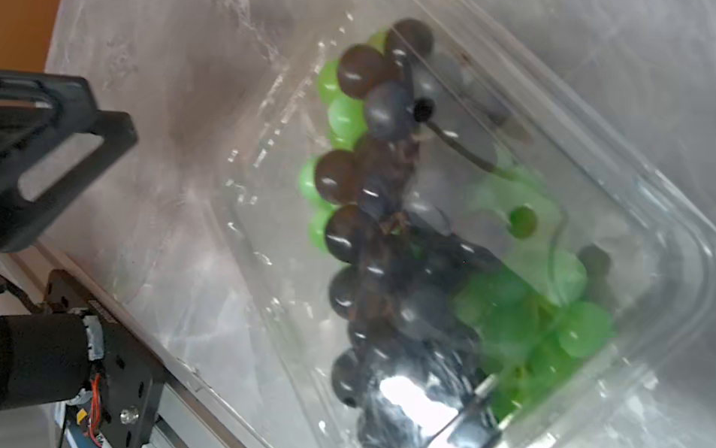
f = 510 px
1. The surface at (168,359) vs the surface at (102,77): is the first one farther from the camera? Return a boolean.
False
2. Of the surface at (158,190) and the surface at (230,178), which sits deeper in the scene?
The surface at (158,190)
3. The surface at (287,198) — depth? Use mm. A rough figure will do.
307 millimetres
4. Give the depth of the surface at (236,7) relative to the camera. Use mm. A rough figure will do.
361 millimetres
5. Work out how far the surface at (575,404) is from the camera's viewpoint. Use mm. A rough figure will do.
187 millimetres
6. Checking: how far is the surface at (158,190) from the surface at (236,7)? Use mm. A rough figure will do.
140 millimetres
